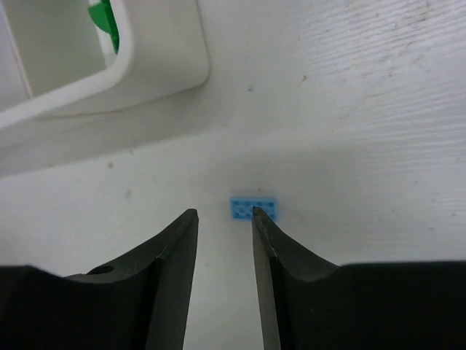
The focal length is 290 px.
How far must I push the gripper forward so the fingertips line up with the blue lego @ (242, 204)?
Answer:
1.1 inches
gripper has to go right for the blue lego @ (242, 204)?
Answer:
Yes
